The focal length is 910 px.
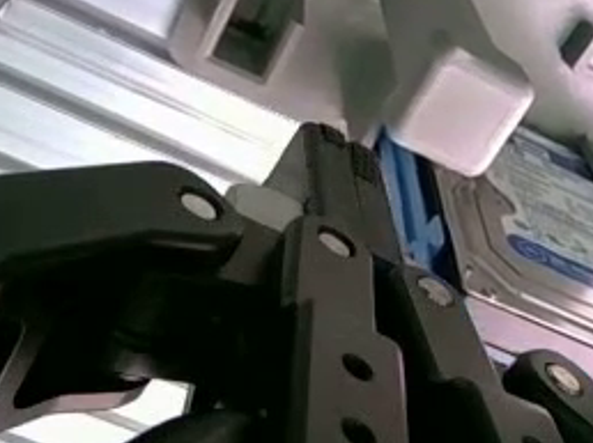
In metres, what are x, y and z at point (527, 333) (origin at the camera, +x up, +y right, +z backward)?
(-0.031, 0.063, -0.250)

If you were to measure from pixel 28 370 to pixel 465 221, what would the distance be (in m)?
0.190

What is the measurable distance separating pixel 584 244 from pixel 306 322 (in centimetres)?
22.3

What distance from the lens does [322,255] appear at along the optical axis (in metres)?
0.118

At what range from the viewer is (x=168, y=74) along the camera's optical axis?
37.7cm

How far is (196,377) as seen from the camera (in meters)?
0.115

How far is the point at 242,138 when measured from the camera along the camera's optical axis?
392 millimetres

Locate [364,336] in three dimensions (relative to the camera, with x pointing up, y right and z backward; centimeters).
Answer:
(-1.3, 0.7, -10.2)

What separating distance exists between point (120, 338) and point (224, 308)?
0.013 m

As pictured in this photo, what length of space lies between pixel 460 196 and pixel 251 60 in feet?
0.318

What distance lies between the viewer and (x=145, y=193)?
112mm

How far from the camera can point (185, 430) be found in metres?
0.086

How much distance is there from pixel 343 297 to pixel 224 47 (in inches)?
9.32

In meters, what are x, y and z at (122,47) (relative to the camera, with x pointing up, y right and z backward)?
(0.071, -0.071, -0.371)

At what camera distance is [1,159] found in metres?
0.398

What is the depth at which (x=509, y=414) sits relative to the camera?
0.101 meters

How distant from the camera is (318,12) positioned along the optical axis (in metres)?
0.358
